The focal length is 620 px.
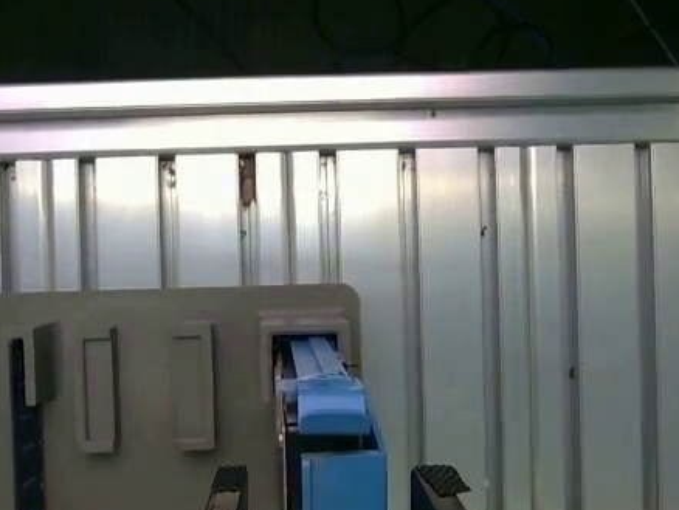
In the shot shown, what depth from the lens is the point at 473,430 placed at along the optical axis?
0.314m

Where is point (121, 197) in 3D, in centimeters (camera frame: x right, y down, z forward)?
(-10.8, -2.8, 29.8)

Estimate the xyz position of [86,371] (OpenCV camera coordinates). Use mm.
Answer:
(-119, 55, 281)

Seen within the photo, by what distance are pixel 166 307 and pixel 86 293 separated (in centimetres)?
4.0

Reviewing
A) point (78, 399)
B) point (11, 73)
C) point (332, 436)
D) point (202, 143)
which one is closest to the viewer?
point (332, 436)

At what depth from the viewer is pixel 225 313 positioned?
294 millimetres

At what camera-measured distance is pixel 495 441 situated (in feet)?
1.037

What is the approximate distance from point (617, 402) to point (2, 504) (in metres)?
0.309

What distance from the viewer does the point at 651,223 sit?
322mm

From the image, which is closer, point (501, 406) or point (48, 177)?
point (48, 177)

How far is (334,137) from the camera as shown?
1.008 ft

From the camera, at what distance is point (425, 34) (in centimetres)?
116.1

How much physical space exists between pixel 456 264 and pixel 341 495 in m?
0.184

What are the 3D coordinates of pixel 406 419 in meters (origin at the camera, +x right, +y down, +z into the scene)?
(0.033, 0.082, 0.311)

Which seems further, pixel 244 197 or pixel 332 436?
pixel 244 197

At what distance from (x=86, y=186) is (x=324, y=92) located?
0.423 ft

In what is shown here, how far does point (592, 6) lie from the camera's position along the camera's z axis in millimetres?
1190

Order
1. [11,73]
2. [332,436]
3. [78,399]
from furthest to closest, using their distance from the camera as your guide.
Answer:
[11,73]
[78,399]
[332,436]

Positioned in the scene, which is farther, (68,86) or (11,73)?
(11,73)

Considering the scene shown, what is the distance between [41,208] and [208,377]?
0.119 metres

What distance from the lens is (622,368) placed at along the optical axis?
321 millimetres

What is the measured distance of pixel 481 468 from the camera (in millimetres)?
314

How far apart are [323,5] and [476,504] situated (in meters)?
1.022
